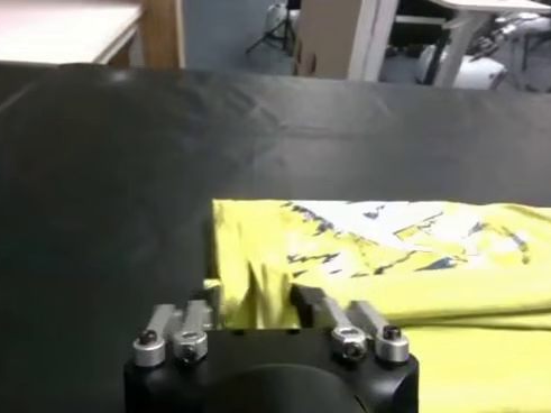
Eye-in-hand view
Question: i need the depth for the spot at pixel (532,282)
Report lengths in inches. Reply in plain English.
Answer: I'd estimate 11.0 inches.

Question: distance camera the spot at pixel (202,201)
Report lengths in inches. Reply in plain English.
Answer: About 13.4 inches.

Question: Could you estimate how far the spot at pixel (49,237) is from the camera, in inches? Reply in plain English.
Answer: Roughly 11.1 inches.

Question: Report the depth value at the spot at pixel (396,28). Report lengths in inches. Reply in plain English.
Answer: It's roughly 142.0 inches from the lens.

